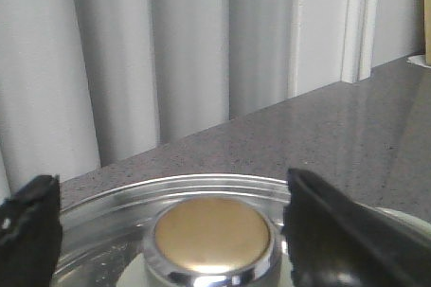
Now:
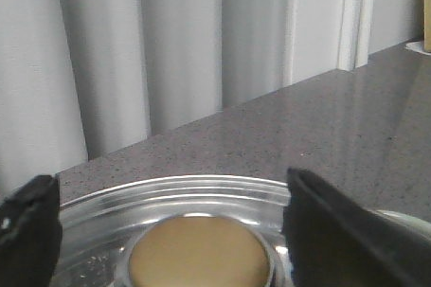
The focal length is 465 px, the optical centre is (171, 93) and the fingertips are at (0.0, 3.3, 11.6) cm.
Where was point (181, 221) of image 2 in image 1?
[196, 201]
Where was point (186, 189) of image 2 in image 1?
[195, 187]
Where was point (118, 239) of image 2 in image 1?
[136, 230]
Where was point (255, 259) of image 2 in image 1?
[258, 229]
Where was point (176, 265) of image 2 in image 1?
[194, 234]
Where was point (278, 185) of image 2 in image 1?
[281, 183]
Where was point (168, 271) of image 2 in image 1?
[187, 238]
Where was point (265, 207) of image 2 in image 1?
[270, 204]
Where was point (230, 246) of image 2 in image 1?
[239, 219]
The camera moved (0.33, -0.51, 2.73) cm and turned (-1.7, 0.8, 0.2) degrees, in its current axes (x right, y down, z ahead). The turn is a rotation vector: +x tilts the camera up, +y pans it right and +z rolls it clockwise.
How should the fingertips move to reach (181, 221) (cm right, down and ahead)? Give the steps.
Match in image 1: (196, 201)
Lens distortion: small
Corrected for the turn = (196, 201) rotated by (1.7, -0.8, -0.2) degrees = (190, 186)
Disparity in y = 186 - 221 = -35 px
Pixels from centre = 186 - 93 = 93 px
Depth = (focal length * move down - pixels from centre * move ahead) / disparity = (465 * (-0.51) - 93 * 2.73) / (-35) = (-237.15 - 253.89) / (-35) = -491.04 / (-35) = 14.0 cm
Right of the camera = (x - centre x) * depth / focal length = (181 - 171) * 14.0 / 465 = 0.3 cm
Down from the camera = (y - centre y) * depth / focal length = (221 - 93) * 14.0 / 465 = 3.9 cm
Offset = (right, down, depth) - fingertips = (0.3, 3.9, 14.0) - (0.0, 3.3, 11.6) = (0.3, 0.6, 2.4) cm
Would the fingertips close on that exact spot? no
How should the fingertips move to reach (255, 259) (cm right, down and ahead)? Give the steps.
Match in image 1: (258, 229)
Lens distortion: small
Corrected for the turn = (258, 229) rotated by (1.7, -0.8, -0.2) degrees = (251, 214)
Disparity in y = 214 - 259 = -45 px
Pixels from centre = 214 - 93 = 121 px
Depth = (focal length * move down - pixels from centre * move ahead) / disparity = (465 * (-0.51) - 121 * 2.73) / (-45) = (-237.15 - 330.33) / (-45) = -567.48 / (-45) = 12.6 cm
Right of the camera = (x - centre x) * depth / focal length = (255 - 171) * 12.6 / 465 = 2.3 cm
Down from the camera = (y - centre y) * depth / focal length = (259 - 93) * 12.6 / 465 = 4.5 cm
Offset = (right, down, depth) - fingertips = (2.3, 4.5, 12.6) - (0.0, 3.3, 11.6) = (2.3, 1.2, 1.0) cm
Would the fingertips close on that exact spot? maybe
